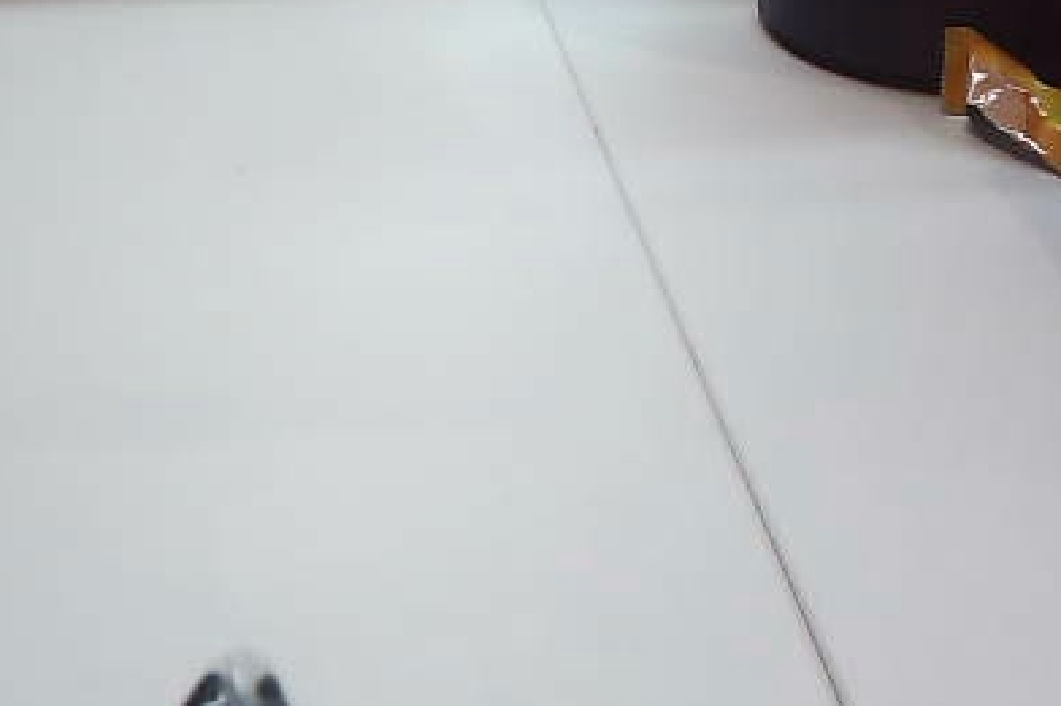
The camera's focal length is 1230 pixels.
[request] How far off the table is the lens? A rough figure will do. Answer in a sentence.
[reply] It's 23 cm up.
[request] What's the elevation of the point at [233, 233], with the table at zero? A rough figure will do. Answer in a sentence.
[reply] Its height is 0 cm.
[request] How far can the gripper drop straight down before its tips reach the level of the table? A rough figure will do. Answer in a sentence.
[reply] The tips are 15 cm up.
